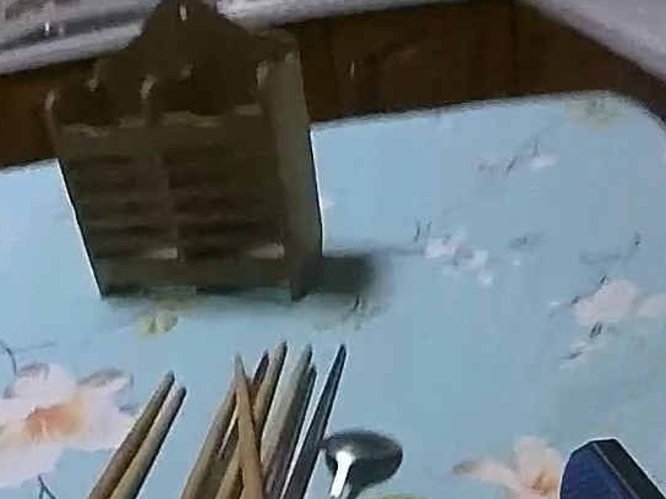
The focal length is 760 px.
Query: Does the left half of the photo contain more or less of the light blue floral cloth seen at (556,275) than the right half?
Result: less
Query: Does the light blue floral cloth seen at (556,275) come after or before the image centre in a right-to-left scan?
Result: before
